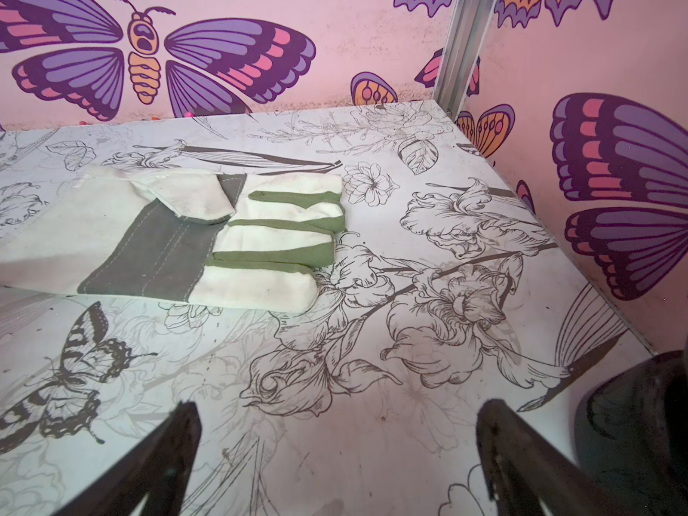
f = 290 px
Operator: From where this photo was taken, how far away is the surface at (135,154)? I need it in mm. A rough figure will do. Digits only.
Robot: 305
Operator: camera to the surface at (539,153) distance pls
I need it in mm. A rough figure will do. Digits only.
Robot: 318
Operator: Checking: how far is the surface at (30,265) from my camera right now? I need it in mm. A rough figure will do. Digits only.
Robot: 207
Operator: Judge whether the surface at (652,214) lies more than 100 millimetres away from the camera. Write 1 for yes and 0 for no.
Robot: 1
